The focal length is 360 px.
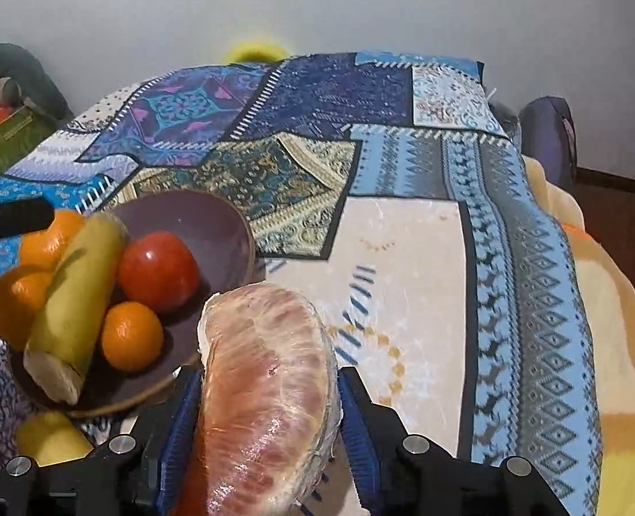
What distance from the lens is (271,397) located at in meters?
0.098

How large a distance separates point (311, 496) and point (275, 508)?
0.068 meters

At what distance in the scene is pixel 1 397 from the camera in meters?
0.157

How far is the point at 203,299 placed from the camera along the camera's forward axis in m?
0.202

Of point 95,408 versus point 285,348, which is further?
point 95,408

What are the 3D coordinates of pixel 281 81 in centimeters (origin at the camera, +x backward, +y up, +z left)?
(-48.2, 26.2, 4.5)

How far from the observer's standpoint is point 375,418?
0.087 metres

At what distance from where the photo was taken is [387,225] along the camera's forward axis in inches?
9.98

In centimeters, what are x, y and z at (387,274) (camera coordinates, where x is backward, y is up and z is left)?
(-21.7, -0.9, -4.3)

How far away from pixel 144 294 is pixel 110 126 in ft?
1.255

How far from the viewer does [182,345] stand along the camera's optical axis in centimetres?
17.9

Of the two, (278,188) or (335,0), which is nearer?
(278,188)

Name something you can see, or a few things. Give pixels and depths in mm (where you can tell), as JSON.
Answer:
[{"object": "brown plate", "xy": [195, 226], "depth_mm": 251}, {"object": "long yellow fruit", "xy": [80, 295], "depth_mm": 162}, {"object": "red tomato", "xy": [160, 269], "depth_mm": 179}, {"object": "patchwork cloth", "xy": [420, 266], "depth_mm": 219}, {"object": "film-wrapped pink pomelo wedge", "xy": [264, 416]}, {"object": "small mandarin", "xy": [132, 336], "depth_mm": 160}]

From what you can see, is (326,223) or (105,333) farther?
(326,223)

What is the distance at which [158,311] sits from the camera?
18.5 centimetres

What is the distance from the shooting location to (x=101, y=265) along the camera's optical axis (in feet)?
0.591

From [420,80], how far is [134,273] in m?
0.417

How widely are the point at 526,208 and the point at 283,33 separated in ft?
3.751
